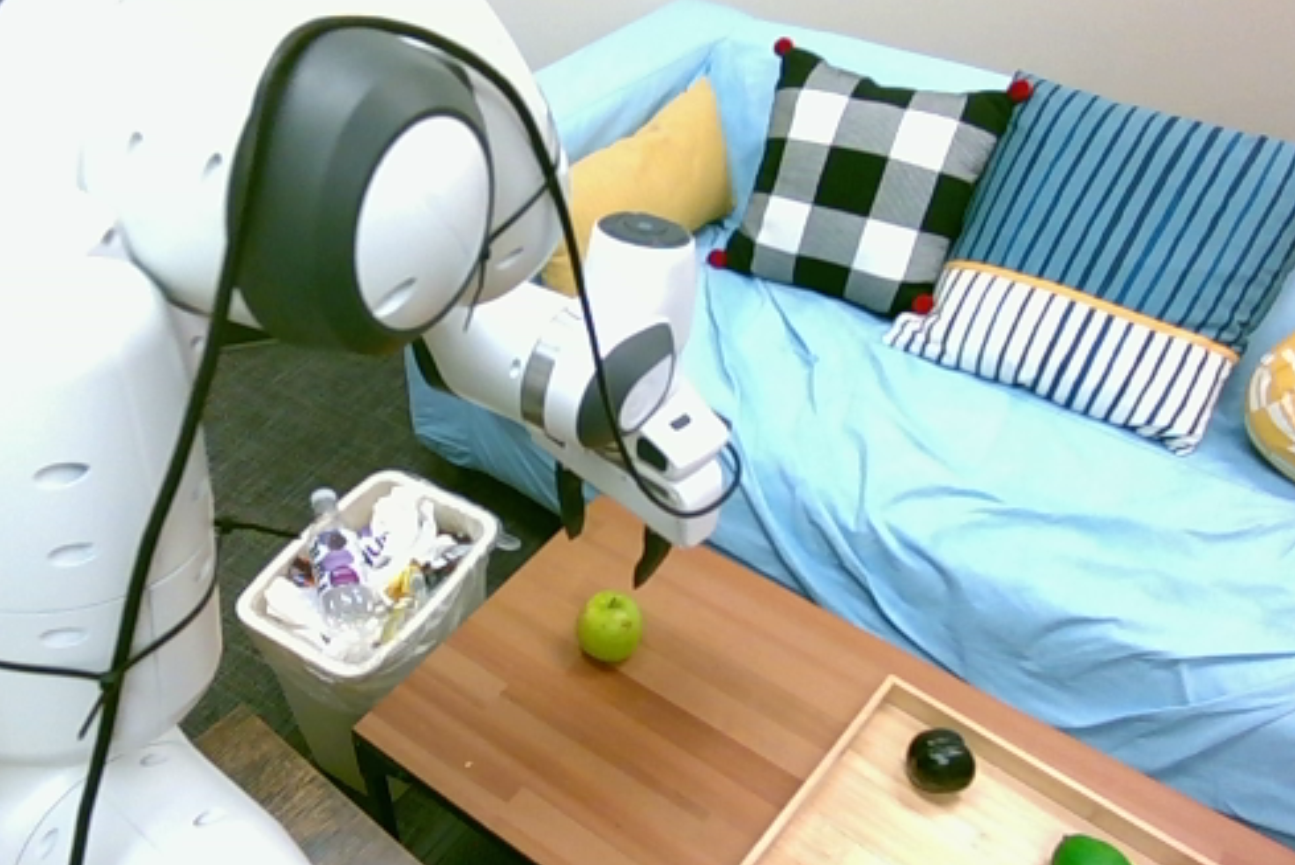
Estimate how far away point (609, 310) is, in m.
0.731
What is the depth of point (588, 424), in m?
0.732
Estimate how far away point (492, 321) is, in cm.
74.8
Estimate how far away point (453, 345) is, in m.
0.755
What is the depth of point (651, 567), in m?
0.961
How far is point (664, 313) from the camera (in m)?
0.761
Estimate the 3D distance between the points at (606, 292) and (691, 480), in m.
0.181
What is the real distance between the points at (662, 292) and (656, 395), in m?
0.073
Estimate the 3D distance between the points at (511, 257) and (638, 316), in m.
0.228
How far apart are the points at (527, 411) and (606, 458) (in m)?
0.171
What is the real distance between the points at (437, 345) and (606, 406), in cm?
13.3
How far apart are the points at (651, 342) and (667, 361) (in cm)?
2.4
